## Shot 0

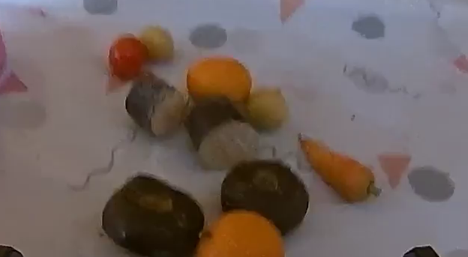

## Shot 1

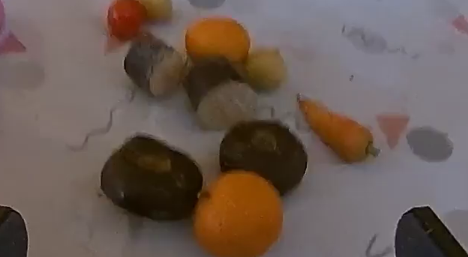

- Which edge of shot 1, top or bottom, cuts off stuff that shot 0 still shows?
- top
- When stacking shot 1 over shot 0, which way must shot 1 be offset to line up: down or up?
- down
